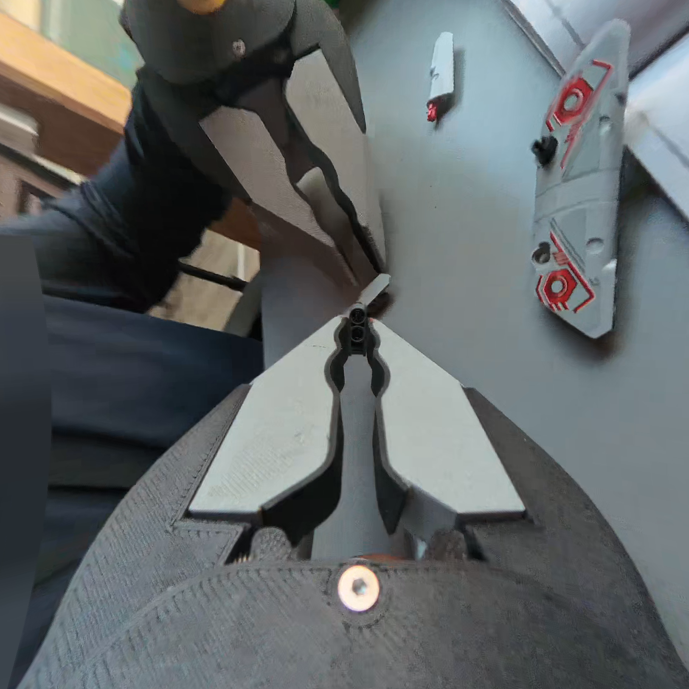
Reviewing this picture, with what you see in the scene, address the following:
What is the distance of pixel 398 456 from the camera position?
0.242ft

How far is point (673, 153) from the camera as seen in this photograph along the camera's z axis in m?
0.088

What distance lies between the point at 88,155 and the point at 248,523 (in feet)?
3.506

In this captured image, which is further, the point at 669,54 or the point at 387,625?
the point at 669,54

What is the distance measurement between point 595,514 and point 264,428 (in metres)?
0.070

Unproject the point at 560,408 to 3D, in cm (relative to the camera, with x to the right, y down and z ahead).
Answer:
(6.6, 2.0, 10.2)

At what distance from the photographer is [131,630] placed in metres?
0.045

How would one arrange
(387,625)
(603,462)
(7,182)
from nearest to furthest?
(387,625), (603,462), (7,182)

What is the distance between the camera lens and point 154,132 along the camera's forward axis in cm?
26.2

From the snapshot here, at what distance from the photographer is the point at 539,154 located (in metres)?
0.104

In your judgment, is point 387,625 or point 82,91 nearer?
point 387,625

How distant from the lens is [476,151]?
0.149 m

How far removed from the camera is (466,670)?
0.133 feet

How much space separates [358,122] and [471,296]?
0.099m

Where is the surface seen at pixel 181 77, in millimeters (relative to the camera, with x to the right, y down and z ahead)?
(-70, -115, 154)

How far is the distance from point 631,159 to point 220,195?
314 mm

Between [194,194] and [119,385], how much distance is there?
17.6cm

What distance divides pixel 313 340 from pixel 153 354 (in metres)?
0.238

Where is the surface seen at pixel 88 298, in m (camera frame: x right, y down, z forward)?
(-0.237, -0.042, 0.329)

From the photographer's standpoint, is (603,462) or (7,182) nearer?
(603,462)

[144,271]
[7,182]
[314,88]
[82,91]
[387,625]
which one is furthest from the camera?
[82,91]

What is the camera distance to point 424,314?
0.153 m

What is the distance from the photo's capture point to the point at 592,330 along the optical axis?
3.67 inches
